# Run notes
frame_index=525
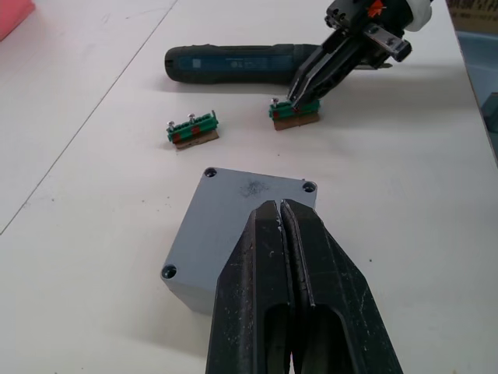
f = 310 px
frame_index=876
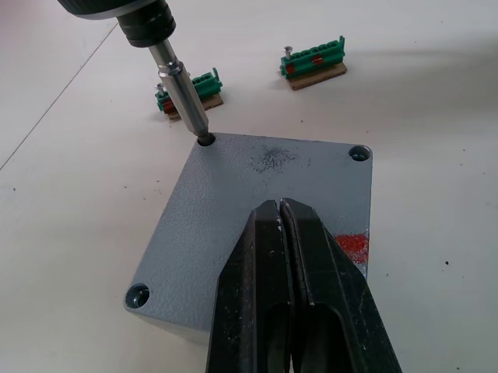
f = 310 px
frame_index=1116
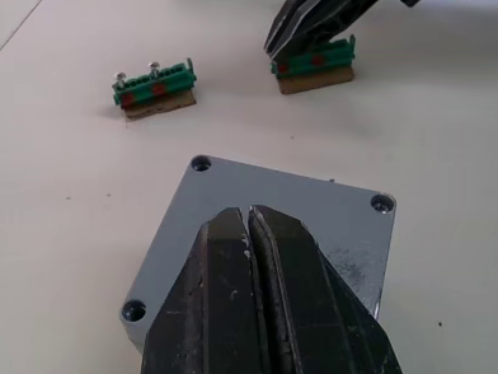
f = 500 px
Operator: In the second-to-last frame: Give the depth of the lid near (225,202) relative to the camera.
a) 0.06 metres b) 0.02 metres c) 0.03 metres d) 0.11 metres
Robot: d
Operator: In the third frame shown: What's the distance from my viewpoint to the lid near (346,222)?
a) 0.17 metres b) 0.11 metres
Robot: a
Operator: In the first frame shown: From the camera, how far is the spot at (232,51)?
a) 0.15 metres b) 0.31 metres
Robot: b
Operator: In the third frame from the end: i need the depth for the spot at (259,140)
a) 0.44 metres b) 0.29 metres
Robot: b
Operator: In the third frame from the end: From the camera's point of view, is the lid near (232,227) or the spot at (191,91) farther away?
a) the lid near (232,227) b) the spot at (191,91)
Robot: b
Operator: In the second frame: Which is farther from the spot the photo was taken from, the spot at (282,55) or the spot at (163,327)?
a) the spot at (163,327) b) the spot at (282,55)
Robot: b
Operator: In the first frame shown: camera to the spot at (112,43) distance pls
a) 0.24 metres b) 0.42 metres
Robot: b
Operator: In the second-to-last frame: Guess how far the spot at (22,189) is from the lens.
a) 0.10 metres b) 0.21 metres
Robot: b
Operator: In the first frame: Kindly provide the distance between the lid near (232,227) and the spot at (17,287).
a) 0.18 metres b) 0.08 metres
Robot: a
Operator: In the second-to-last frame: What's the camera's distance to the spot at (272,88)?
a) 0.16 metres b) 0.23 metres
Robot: b
